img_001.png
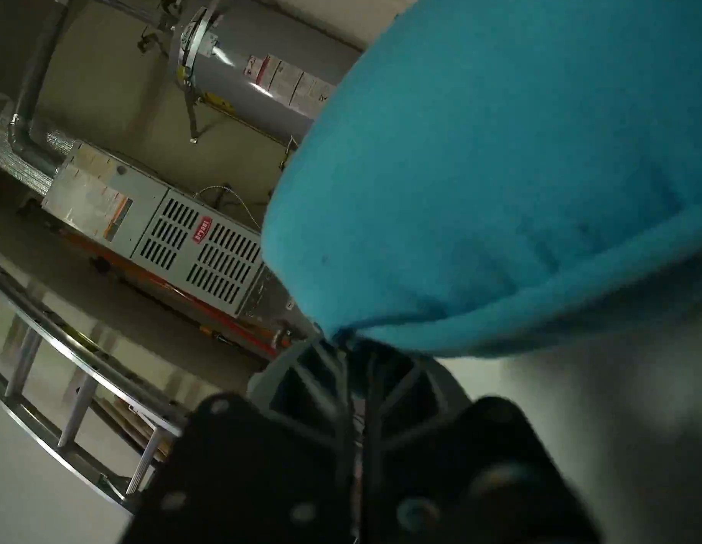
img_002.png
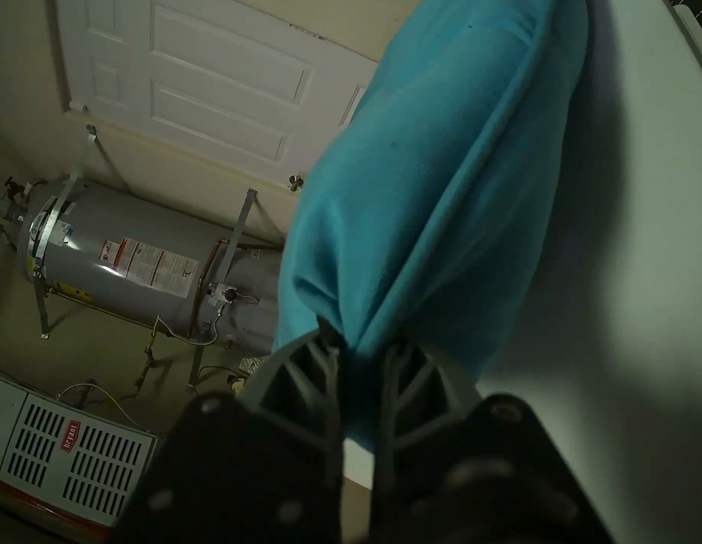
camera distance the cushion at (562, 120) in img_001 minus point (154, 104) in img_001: -2.11 meters
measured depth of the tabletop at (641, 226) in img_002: 0.15 meters
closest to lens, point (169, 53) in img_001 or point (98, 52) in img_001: point (169, 53) in img_001
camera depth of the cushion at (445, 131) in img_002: 0.13 meters
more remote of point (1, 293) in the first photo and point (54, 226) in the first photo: point (54, 226) in the first photo
